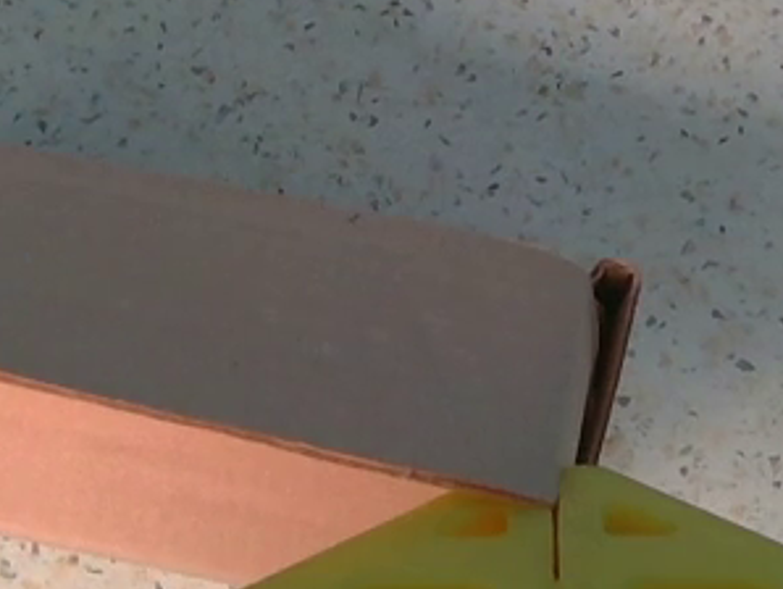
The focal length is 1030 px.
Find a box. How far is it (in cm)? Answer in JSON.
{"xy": [93, 356], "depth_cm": 9.7}
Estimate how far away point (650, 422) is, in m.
0.210
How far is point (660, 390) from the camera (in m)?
0.212
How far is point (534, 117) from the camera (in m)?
0.229
